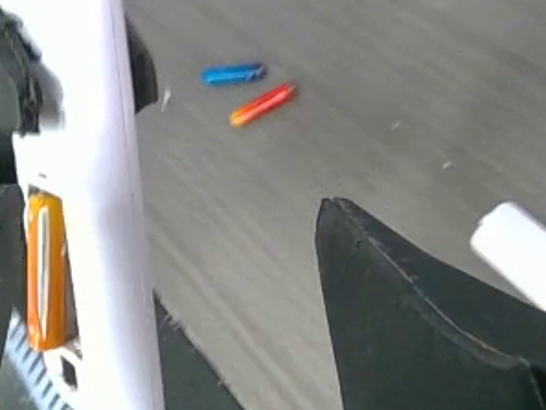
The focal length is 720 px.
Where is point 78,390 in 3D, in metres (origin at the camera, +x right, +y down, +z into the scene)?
(-0.051, 0.049, 0.190)

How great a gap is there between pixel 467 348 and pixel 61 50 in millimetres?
113

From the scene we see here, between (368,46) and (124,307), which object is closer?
(124,307)

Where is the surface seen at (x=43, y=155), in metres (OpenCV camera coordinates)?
(-0.057, -0.012, 0.172)

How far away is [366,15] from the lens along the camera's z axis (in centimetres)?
40.1

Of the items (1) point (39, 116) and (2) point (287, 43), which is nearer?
(1) point (39, 116)

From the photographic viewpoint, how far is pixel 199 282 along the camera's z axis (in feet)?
1.452

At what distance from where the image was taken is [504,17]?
360 millimetres

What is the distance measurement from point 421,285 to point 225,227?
34.3 centimetres

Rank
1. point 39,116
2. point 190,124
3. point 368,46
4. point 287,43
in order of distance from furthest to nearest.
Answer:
1. point 190,124
2. point 287,43
3. point 368,46
4. point 39,116

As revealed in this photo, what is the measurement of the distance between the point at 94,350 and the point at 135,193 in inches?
1.62

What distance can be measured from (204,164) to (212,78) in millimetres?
54

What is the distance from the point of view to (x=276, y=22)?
0.435m

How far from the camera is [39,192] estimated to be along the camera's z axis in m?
0.181

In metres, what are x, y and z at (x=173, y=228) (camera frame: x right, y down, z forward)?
(-0.064, 0.015, 0.459)

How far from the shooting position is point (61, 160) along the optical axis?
165 mm

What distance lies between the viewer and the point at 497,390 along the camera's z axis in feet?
0.229

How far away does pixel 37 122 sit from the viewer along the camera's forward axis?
156mm

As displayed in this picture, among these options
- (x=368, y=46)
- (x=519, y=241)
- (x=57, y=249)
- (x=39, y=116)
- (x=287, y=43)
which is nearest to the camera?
(x=39, y=116)

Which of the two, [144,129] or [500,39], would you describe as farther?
[144,129]

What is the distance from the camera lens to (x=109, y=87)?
0.158 metres
